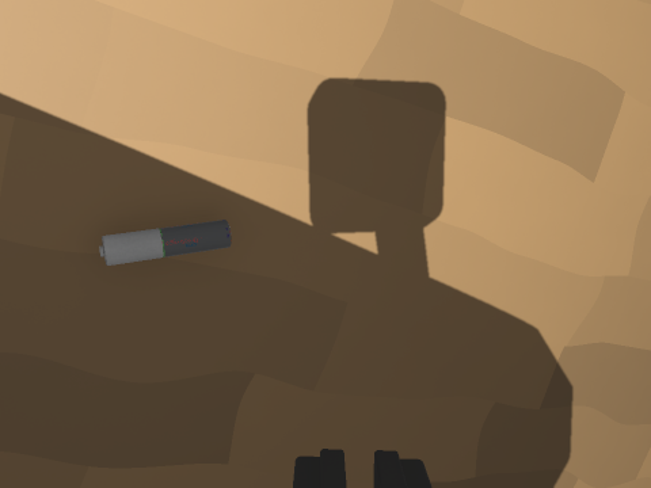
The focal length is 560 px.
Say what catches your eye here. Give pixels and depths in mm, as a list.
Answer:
- battery [166, 241]: 193 mm

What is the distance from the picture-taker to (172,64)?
0.620ft

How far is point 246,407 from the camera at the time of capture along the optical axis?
0.770ft

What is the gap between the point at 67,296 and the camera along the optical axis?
19.3 cm

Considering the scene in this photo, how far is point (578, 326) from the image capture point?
308 millimetres

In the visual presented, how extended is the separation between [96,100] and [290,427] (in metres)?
0.156

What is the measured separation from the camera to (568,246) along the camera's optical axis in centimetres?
29.0

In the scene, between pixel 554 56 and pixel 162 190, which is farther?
pixel 554 56

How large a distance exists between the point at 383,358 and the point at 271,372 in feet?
0.178

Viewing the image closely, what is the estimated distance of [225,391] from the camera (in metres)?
0.229

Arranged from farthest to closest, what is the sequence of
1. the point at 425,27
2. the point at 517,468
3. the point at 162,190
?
1. the point at 517,468
2. the point at 425,27
3. the point at 162,190

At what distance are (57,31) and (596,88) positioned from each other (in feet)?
0.767

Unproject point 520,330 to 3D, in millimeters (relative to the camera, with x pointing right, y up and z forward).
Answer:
(99, -44, 291)

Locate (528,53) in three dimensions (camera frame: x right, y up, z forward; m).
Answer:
(0.089, 0.083, 0.249)

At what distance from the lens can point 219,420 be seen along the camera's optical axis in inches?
9.10

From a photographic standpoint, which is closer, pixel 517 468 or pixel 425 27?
pixel 425 27

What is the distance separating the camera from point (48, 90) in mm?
175

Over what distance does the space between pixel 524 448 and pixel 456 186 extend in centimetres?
16.1
